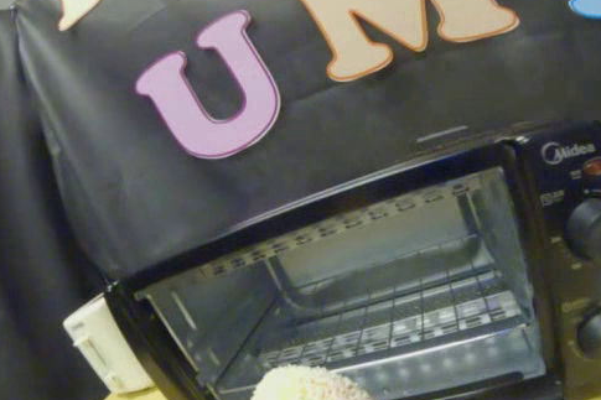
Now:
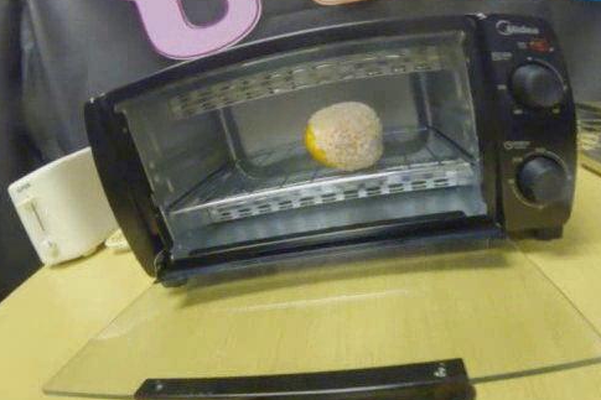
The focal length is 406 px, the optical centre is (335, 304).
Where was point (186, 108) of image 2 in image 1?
[218, 271]
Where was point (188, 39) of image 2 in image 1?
[215, 135]
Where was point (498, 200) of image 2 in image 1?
[558, 360]
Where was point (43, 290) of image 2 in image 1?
out of view
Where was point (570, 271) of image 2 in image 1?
out of view
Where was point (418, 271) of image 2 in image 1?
out of view
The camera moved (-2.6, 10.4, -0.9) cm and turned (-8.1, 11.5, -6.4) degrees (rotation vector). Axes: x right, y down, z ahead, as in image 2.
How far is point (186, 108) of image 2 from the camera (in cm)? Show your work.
In image 1: (218, 271)
Lens distortion: too large to triangulate
Estimated depth ≈ 30.0 cm
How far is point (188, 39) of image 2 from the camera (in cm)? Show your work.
In image 1: (215, 135)
Lens distortion: too large to triangulate
Estimated depth ≈ 59.7 cm
